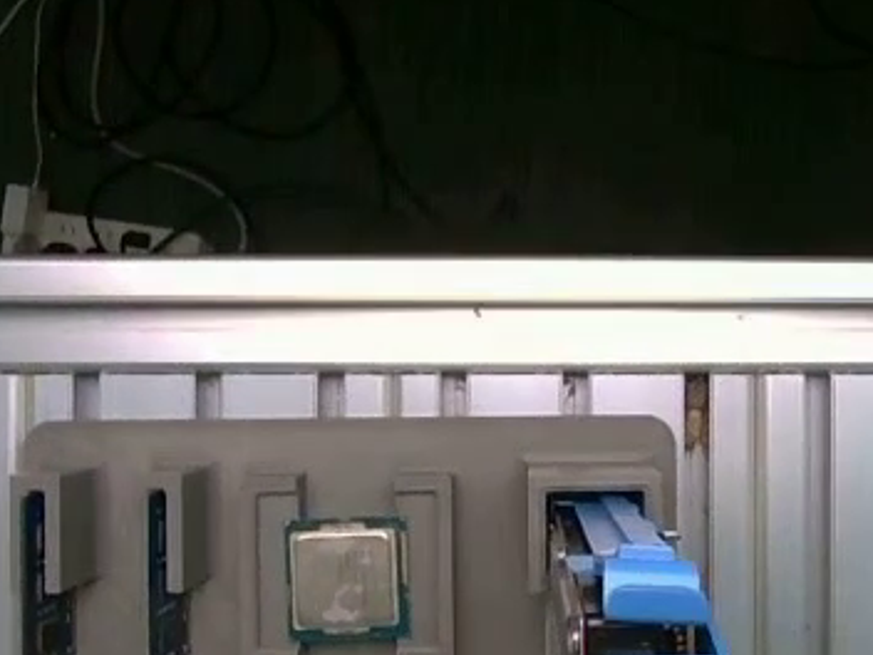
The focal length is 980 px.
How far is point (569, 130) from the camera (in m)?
1.163
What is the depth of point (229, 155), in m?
1.157
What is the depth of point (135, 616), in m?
0.308
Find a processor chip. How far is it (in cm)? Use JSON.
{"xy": [343, 564], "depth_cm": 29.8}
